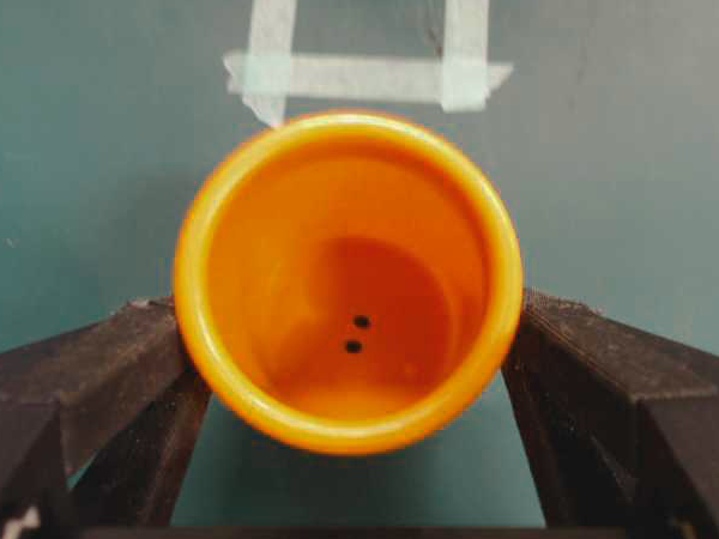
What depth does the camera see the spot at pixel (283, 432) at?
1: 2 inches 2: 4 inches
2
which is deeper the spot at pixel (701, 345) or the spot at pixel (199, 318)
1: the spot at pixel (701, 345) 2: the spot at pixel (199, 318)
1
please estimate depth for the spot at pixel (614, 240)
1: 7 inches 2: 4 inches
1
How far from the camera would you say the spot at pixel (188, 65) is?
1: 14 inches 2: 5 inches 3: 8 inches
3
